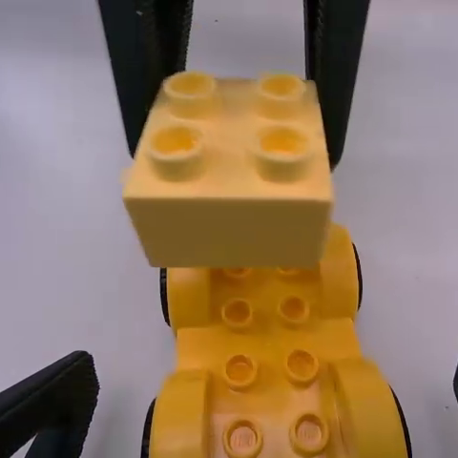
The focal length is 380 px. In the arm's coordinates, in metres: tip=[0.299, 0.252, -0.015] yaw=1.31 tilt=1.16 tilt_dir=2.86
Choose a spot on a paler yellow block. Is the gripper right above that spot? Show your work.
Paler yellow block: at (229, 186)
Going straight down, the gripper lands at: (274, 371)
Offset right in the image ≈ -0.010 m
Offset up in the image ≈ 0.009 m
Image right, in the arm's axes = (cos(yaw), sin(yaw)) = (cos(1.31), sin(1.31)) = (0.258, 0.966)
Image up, in the arm's axes = (-sin(yaw), cos(yaw)) = (-0.966, 0.258)
Move = offset right * image right + offset up * image up = -0.010 * (0.258, 0.966) + 0.009 * (-0.966, 0.258) = (-0.011, -0.007) m
New position = tip + move = (0.299, 0.252) + (-0.011, -0.007) = (0.288, 0.245) m
Length of the move = sqrt((-0.011)^2 + (-0.007)^2) = 0.013 m
Lined up (within 0.02 m)? 0.013 < 0.02, so yes
